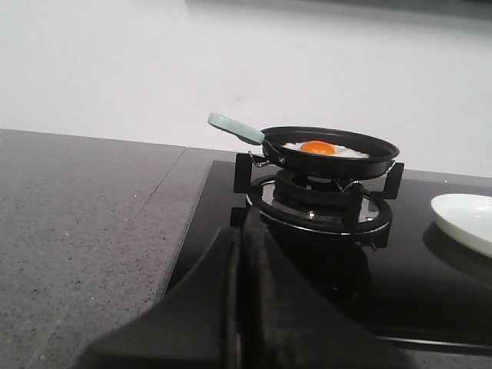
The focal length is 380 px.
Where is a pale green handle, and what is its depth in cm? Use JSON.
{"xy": [247, 134], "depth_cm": 37.6}
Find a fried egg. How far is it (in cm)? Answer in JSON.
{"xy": [320, 147], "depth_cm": 45.6}
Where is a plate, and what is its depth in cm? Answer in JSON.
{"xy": [462, 214], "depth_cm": 48.5}
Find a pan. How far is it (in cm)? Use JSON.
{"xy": [300, 161], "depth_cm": 38.9}
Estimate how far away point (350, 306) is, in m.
0.28
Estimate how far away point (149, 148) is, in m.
0.70
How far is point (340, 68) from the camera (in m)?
0.69
